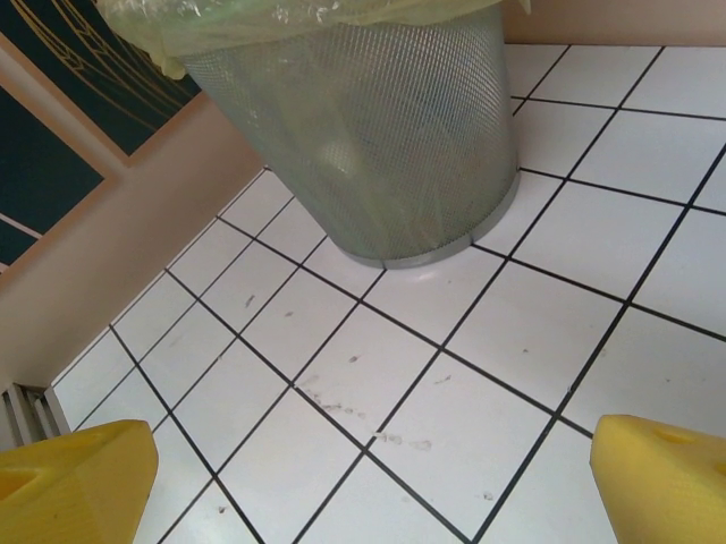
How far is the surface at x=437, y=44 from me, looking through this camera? 10.7 inches
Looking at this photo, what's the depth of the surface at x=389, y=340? 15.4 inches
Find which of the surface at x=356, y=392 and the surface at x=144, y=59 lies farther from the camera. the surface at x=144, y=59
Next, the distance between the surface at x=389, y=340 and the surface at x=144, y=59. 19.4 inches
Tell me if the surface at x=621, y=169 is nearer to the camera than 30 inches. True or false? true
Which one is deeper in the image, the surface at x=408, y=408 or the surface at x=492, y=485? the surface at x=408, y=408
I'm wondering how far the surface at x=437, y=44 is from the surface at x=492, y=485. 11.1 inches
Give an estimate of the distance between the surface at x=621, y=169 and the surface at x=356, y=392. 11.9 inches
